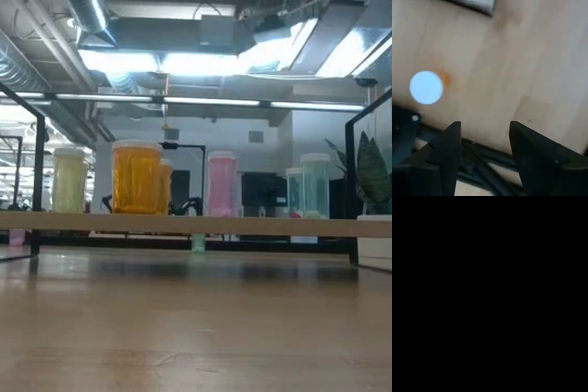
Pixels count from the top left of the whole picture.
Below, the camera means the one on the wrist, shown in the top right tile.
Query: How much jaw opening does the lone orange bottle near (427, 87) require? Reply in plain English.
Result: The lone orange bottle near (427, 87) is roughly 4.4 cm across.
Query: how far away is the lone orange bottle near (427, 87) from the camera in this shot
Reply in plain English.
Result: As far as I can tell, the lone orange bottle near (427, 87) is 23.3 cm from the camera.
